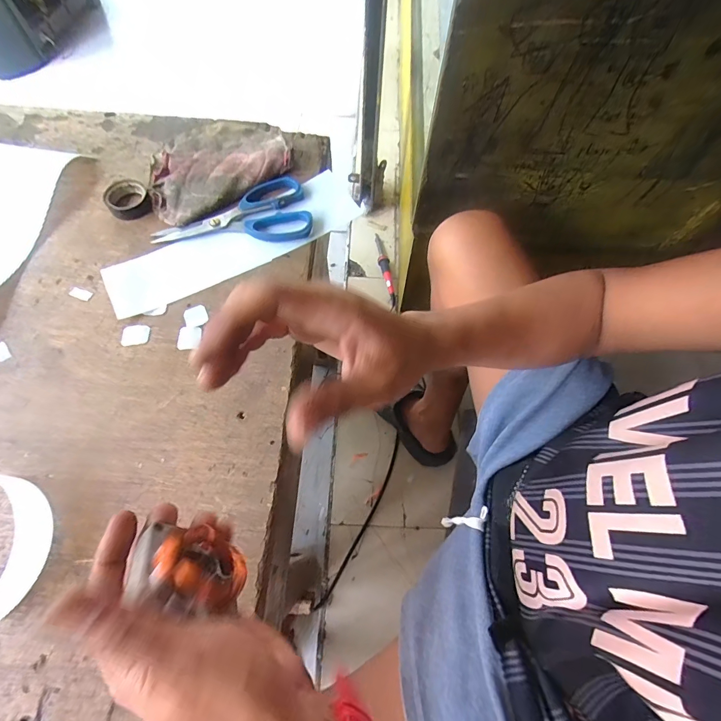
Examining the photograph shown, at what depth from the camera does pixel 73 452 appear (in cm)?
33.6

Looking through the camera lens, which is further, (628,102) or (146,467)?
(628,102)

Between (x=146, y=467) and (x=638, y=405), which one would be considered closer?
(x=638, y=405)

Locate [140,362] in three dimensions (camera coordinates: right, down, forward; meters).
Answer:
(-0.214, 0.001, 0.374)

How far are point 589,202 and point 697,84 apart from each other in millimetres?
167

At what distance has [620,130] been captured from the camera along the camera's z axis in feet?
1.49

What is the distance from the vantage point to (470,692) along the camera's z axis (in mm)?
366

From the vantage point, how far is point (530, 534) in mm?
337

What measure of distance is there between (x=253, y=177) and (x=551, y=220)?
0.45m

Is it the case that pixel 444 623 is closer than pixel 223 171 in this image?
Yes

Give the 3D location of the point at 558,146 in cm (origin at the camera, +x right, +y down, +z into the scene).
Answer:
(25.4, -27.5, 47.8)

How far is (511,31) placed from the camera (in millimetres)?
372

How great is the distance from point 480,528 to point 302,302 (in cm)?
35.4

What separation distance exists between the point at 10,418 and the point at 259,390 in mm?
220

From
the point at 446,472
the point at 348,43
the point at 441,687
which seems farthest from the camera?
the point at 348,43

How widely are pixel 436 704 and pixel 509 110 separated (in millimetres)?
632

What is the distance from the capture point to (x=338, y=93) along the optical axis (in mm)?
1402

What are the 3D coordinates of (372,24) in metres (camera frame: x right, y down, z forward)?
(0.023, -0.658, 0.731)

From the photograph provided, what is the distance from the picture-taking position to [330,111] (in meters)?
1.51

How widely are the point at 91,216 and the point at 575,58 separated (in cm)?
56.3

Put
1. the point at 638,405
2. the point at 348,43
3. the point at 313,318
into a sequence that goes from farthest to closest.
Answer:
1. the point at 348,43
2. the point at 638,405
3. the point at 313,318

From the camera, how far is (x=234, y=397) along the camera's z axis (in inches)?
14.22

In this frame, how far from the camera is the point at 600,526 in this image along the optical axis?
10.65 inches
